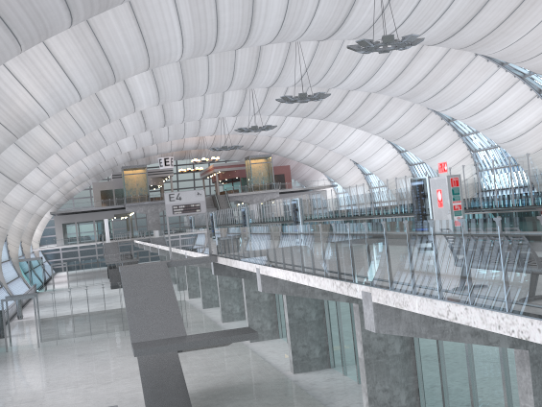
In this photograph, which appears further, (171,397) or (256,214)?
(256,214)

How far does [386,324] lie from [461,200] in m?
5.90

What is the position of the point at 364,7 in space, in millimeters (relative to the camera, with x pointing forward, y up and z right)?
(48154, 11180, 5307)

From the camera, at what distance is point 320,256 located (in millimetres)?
16937

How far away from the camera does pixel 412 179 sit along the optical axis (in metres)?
20.9

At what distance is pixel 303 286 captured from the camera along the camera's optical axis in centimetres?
2401

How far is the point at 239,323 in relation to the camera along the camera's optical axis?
52.2 m

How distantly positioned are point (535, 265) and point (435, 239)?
262 centimetres

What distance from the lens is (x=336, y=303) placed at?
32522 millimetres

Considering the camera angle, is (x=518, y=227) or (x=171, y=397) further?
(x=171, y=397)

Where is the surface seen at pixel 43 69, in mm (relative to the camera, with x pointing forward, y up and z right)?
(43747, 6712, -11338)

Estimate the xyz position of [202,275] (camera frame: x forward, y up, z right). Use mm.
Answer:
(63519, -5349, -4978)

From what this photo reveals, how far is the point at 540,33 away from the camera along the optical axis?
167 ft

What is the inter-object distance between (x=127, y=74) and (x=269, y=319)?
643 inches

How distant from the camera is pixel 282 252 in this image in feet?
67.2

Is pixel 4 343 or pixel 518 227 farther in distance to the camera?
pixel 4 343

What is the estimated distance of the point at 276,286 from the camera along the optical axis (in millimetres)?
23856

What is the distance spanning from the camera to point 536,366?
572 inches

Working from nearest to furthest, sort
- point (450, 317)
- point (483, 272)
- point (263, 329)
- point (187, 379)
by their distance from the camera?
point (483, 272) < point (450, 317) < point (187, 379) < point (263, 329)

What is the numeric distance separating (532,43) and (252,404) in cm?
3340

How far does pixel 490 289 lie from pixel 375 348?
15.2 metres

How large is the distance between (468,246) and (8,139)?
1606 inches

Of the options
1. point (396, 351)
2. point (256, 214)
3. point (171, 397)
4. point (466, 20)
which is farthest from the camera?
point (256, 214)
